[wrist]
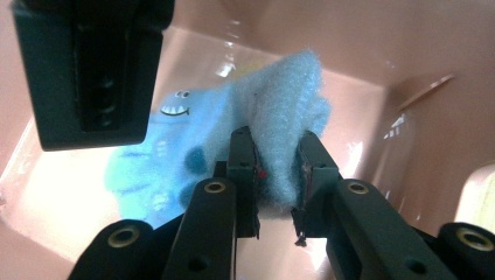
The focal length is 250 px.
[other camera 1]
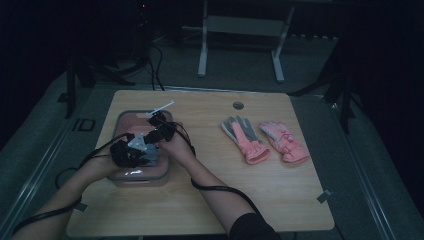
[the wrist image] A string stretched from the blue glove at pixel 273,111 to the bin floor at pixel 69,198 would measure 0.159 m.
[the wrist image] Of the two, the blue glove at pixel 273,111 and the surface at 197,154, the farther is the surface at 197,154.
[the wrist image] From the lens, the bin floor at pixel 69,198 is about 0.170 m away.
